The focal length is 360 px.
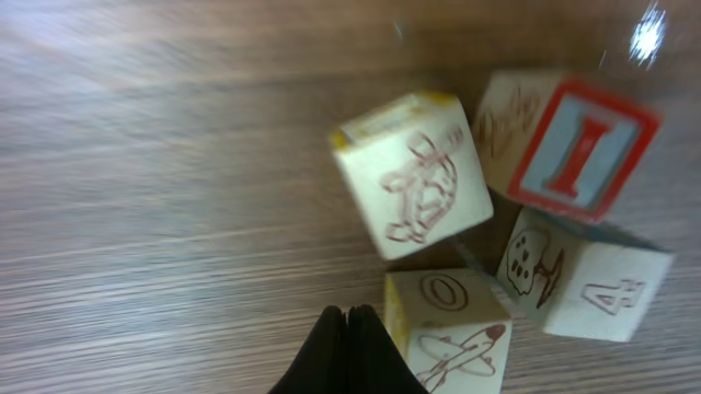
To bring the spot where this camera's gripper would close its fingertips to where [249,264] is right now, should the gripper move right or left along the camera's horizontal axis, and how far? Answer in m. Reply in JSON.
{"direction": "left", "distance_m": 0.033}

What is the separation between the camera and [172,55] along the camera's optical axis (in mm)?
94

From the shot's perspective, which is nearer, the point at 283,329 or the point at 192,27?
the point at 192,27

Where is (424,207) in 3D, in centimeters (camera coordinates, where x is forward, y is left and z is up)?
(8.4, -1.7, -0.2)

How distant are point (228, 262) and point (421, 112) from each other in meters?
0.078

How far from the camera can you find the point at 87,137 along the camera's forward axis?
99 mm

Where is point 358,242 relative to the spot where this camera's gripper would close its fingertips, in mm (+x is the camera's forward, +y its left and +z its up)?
(23, -3, 19)

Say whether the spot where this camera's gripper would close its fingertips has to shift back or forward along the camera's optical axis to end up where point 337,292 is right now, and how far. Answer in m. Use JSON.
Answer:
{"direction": "forward", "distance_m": 0.029}

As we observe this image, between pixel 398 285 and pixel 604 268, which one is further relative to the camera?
pixel 398 285

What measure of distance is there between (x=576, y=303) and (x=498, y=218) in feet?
0.113

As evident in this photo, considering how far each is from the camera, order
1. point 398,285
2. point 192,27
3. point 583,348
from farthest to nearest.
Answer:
point 583,348, point 398,285, point 192,27

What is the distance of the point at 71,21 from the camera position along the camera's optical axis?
0.089 metres

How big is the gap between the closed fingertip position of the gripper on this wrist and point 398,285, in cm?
2.7

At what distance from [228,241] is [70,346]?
6.8cm

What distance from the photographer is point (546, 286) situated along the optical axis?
103mm

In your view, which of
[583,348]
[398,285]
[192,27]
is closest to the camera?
[192,27]

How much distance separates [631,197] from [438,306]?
8.8 cm

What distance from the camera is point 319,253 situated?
118 mm

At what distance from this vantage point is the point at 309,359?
0.212ft

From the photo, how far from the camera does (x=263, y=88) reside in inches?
3.92

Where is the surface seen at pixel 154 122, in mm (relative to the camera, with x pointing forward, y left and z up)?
(99, 55, 21)

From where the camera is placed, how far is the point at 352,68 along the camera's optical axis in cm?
10.0

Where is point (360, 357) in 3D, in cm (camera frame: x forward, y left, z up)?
(6.7, -0.2, -3.0)

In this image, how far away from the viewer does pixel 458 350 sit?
0.086 meters

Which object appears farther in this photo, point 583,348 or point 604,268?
point 583,348

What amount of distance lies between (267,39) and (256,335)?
0.321ft
